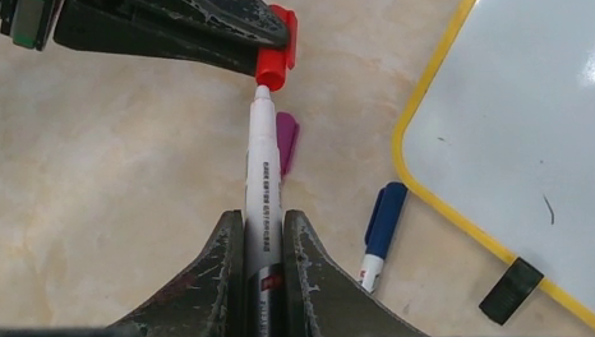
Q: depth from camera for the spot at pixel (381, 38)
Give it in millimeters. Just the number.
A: 346
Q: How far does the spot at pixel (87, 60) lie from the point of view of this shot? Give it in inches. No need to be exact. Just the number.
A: 15
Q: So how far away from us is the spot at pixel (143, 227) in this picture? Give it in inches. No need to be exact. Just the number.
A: 13
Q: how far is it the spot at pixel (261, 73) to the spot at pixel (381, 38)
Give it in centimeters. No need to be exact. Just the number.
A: 17
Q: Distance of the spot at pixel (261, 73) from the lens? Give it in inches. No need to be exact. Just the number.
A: 8
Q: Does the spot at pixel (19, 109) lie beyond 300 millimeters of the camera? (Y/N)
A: Y
